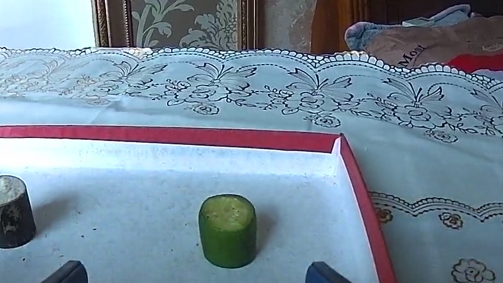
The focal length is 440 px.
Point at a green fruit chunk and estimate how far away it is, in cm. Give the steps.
Pixel: (226, 217)
Opposite edges: (227, 194), (227, 268)
Size in the image = 268 - 194 = 74 px
Real size ≈ 4.1 cm
Distance from the camera = focal length · real size / size in the image = 440 · 4.1 / 74 = 24.4 cm
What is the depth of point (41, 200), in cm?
30.2
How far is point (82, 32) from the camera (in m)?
0.88
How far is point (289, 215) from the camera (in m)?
0.28
